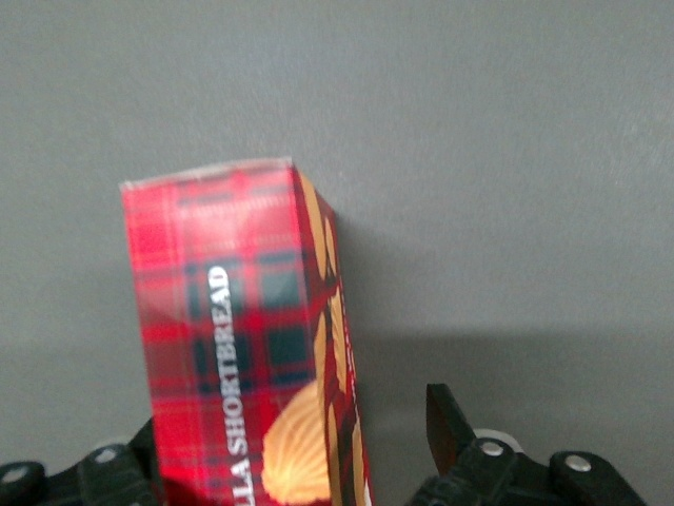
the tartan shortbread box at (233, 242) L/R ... left
